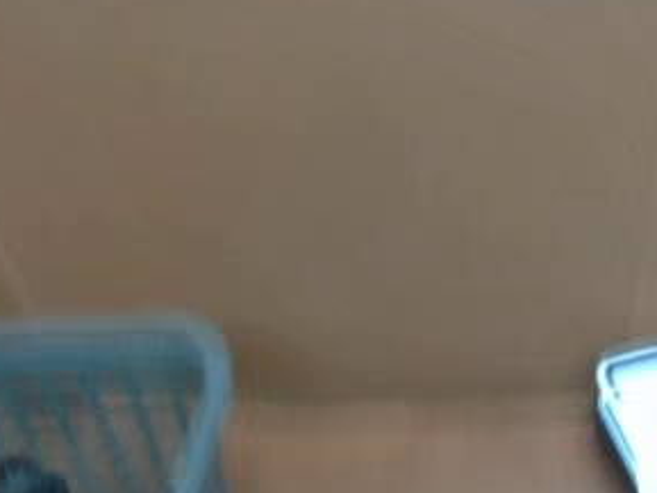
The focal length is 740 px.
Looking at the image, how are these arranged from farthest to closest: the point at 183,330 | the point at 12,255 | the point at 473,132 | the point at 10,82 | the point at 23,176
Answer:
the point at 12,255, the point at 23,176, the point at 10,82, the point at 473,132, the point at 183,330

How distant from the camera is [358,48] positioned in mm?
599

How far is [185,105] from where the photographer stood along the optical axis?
2.144 feet

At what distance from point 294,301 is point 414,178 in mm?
193

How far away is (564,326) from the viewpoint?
743 millimetres

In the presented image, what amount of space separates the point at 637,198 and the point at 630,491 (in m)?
0.294

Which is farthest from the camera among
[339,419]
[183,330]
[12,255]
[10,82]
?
[339,419]

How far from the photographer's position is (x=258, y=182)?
0.688 meters

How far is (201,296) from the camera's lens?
0.779 meters

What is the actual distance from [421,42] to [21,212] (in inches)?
16.74

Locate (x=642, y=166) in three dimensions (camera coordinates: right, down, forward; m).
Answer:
(0.275, -0.070, 0.622)

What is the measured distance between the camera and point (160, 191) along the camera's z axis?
71.1 centimetres

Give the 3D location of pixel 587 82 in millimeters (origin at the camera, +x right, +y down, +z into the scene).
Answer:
(212, -134, 584)

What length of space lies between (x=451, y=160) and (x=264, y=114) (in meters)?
0.167

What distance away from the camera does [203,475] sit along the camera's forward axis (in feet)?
1.558

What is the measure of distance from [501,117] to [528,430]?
361 mm

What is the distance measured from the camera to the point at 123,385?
59.9cm

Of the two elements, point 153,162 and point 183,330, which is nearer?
point 183,330

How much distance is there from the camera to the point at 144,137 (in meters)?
0.678

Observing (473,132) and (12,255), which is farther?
(12,255)

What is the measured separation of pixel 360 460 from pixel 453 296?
0.206m

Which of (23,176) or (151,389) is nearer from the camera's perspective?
(151,389)

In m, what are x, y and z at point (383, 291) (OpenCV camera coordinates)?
(0.057, 0.046, 0.747)
